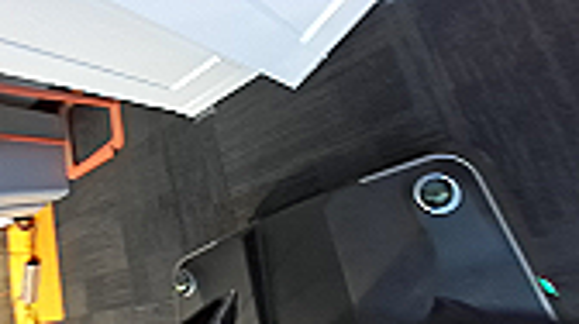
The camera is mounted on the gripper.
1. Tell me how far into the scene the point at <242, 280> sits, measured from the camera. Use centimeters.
The camera is 56.0 cm from the point at <242, 280>.
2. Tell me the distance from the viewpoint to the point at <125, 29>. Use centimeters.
Roughly 61.0 cm from the viewpoint.
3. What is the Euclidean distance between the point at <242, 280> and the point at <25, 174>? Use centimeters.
Somewhere around 139.1 cm.
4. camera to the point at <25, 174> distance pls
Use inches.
54.4 in.
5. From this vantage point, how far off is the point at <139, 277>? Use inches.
The point at <139, 277> sits about 46.1 in away.
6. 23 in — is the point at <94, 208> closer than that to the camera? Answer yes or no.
No.
